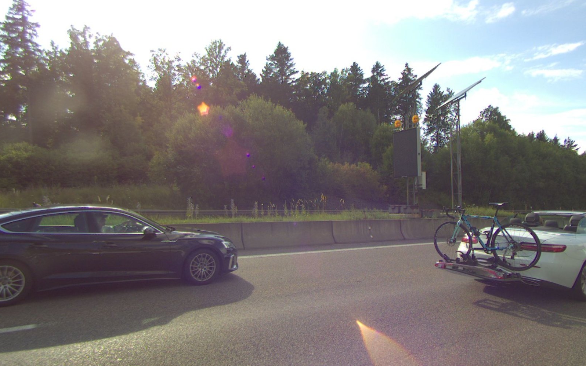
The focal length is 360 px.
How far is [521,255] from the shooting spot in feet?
17.0

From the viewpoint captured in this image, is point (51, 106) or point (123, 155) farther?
point (51, 106)

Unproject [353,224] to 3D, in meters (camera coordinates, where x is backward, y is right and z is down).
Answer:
(-13.47, 2.25, 1.48)

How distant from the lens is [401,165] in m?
16.6

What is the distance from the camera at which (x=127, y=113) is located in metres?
53.8

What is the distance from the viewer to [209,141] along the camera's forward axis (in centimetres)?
3199

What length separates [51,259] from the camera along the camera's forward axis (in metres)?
5.00

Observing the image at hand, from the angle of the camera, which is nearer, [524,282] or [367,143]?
[524,282]

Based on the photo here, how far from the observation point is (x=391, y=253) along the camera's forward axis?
10102 mm

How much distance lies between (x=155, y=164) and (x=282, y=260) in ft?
91.3

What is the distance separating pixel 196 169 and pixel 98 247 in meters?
26.0

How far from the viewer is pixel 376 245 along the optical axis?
11.9 metres

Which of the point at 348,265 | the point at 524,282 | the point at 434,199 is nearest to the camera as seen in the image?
the point at 524,282

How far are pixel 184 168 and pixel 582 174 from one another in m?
76.9

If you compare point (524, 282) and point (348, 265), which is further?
point (348, 265)

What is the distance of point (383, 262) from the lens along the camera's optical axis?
8816mm

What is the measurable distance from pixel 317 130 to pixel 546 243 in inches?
2476

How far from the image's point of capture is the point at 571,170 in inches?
2833

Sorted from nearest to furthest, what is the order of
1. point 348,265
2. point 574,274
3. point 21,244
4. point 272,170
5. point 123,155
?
point 21,244, point 574,274, point 348,265, point 272,170, point 123,155

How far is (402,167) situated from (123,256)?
13.4 metres

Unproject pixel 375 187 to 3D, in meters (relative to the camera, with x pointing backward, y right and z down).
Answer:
(-46.36, 10.41, 0.63)

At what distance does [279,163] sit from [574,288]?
31.7m

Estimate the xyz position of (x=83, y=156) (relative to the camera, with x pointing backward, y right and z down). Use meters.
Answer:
(-36.33, -21.35, -2.66)
